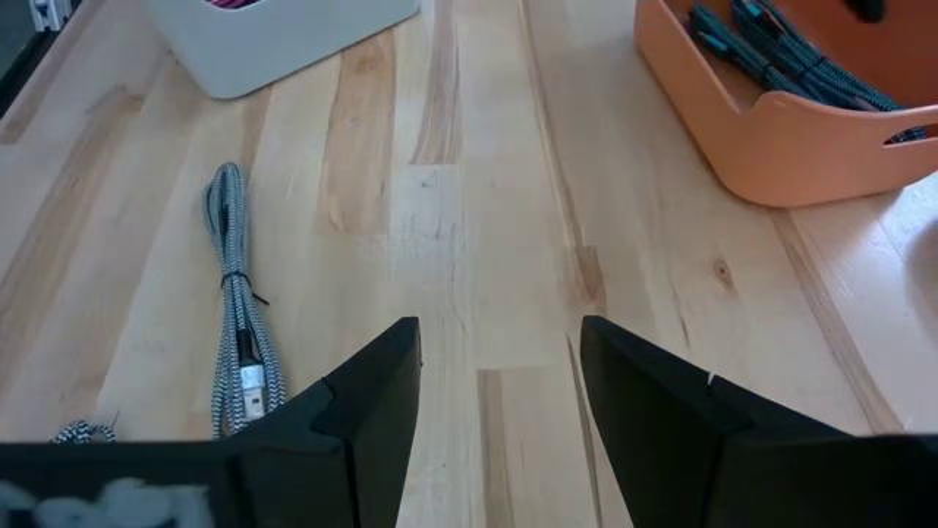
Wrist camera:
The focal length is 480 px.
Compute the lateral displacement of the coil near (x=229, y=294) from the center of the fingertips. 12.6 cm left
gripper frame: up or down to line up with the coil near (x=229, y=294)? down
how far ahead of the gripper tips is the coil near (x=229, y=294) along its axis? 11.3 cm
